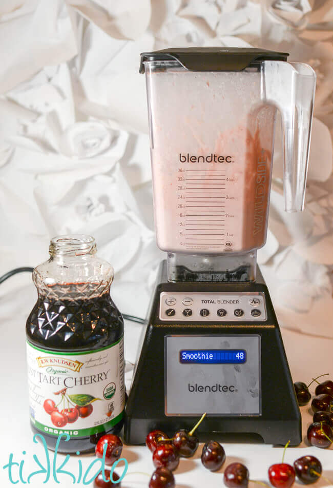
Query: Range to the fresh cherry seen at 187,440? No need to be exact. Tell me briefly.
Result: Roughly 81 cm.
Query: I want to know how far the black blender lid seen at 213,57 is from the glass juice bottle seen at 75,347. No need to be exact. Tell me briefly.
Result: Around 31 cm.
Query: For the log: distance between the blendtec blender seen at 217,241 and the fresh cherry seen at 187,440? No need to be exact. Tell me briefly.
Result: Estimated: 21 cm.
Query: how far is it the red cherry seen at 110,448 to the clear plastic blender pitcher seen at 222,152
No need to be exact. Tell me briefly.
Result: Straight line: 32 cm.
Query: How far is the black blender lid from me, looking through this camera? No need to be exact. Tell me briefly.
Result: Depth: 81 cm.
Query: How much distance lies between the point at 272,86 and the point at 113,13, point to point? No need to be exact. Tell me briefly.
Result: Straight line: 33 cm.
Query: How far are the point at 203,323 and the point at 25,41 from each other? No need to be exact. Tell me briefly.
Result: Around 47 cm.
